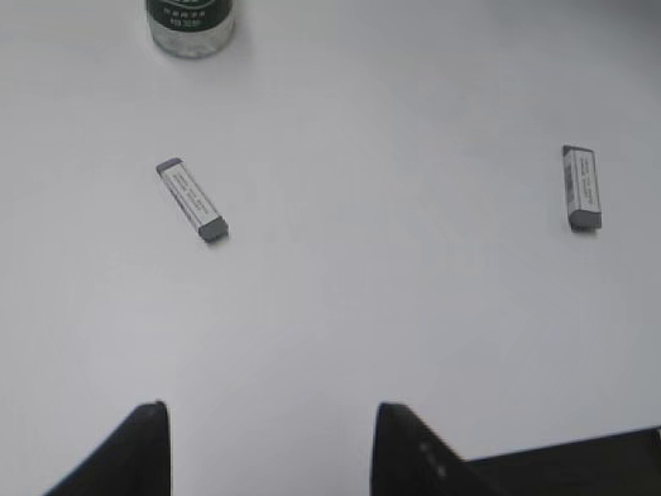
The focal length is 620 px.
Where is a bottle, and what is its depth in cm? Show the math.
Position in the image: (190, 28)
Opposite edges: (151, 29), (233, 29)
Span in the image = 233 - 151 = 82 px
True span: about 5.5 cm
Depth = focal length * true span / span in the image = 620 * 5.5 / 82 = 41.6 cm
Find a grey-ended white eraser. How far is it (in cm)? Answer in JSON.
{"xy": [580, 161], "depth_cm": 39.1}
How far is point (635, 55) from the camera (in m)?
0.45
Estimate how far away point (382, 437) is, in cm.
10.9
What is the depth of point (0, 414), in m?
0.32
